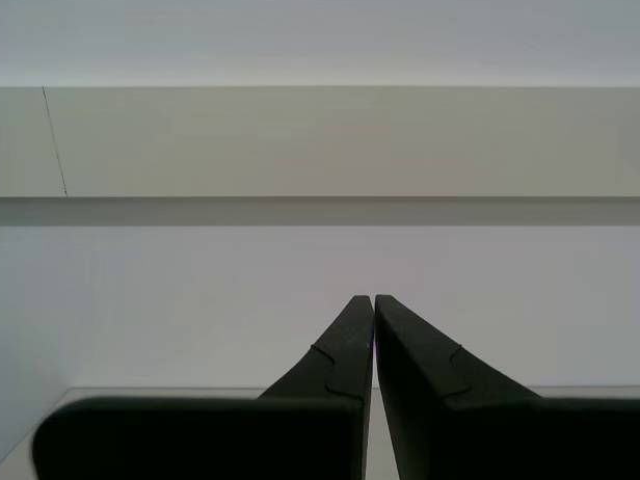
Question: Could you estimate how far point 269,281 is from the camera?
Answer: 0.539 m

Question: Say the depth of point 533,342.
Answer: 0.567 m

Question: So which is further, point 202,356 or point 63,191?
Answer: Point 202,356

